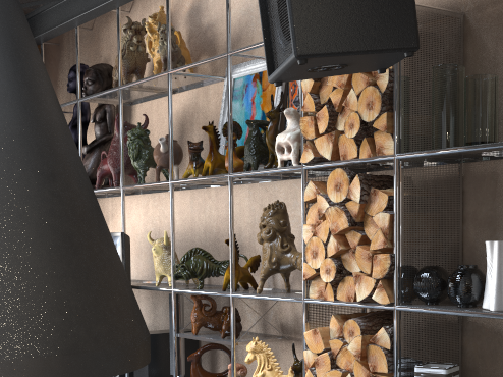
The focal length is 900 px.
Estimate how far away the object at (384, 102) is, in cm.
354.8
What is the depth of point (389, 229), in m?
3.51
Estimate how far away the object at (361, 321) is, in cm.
385.4
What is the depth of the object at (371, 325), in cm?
377.1
